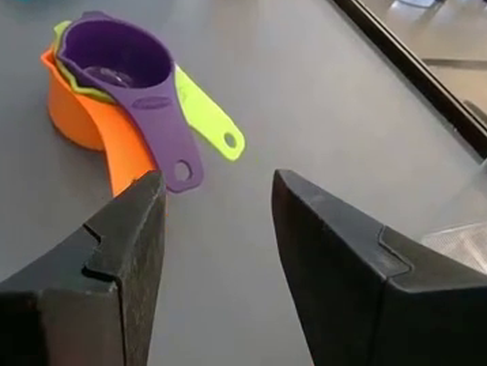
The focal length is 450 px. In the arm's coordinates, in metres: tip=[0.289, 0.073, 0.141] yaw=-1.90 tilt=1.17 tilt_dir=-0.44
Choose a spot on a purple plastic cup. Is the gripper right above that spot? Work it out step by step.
Purple plastic cup: at (119, 61)
Where the gripper would land: below the picture
Gap right in the picture ≈ -0.032 m
Gap up in the picture ≈ 0.199 m
Picture right, in the arm's axes = (cos(yaw), sin(yaw)) = (cos(-1.90), sin(-1.90)) = (-0.323, -0.946)
Picture up, in the arm's axes = (-sin(yaw), cos(yaw)) = (0.946, -0.323)
Move = gap right × picture right + gap up × picture up = -0.032 × (-0.323, -0.946) + 0.199 × (0.946, -0.323) = (0.199, -0.034) m
New position = tip + move = (0.289, 0.073) + (0.199, -0.034) = (0.488, 0.039) m
Length of the move = √(0.199² + (-0.034)²) = 0.202 m
Lined up (within 0.02 m)? 0.202 ≥ 0.02, so no
